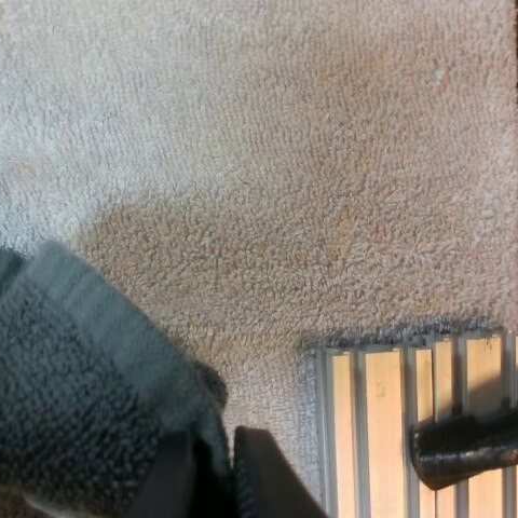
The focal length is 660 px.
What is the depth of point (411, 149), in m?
0.24
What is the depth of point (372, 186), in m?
0.24
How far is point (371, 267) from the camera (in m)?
0.24
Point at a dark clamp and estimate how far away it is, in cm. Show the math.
Location: (465, 445)
Opposite edges: (461, 415), (471, 476)
Apparent size = √((471 - 461)² + (476 - 415)²) = 62 px
Actual size ≈ 2.1 cm
Depth = focal length · actual size / apparent size = 660 · 2.1 / 62 = 22.4 cm
